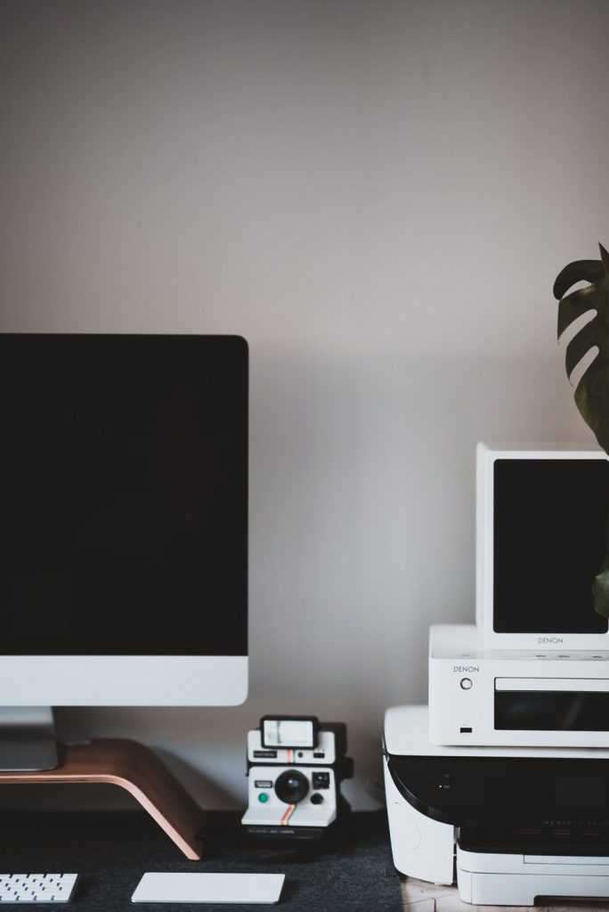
Prompt: Estimate how far from the lens the polaroid instant camera is.
A: 1.9 feet
B: 1.2 feet
C: 3.1 feet
D: 5.0 feet
Response: D: 5.0 feet

Prompt: How far from the camera would you say the surface at [558, 567] is?
A: 4.7 feet
B: 2.4 feet
C: 1.2 feet
Response: A: 4.7 feet

Prompt: What's the depth to the surface at [320, 626]?
A: 3.3 feet
B: 5.5 feet
Response: B: 5.5 feet

Prompt: Distance of the surface at [236, 164] from the lens?
A: 5.5 feet
B: 10.8 feet
C: 1.4 feet
D: 2.8 feet
Response: A: 5.5 feet

Prompt: what depth is the surface at [192, 519] at
A: 10.6 feet
B: 1.1 feet
C: 2.3 feet
D: 4.9 feet
Response: D: 4.9 feet

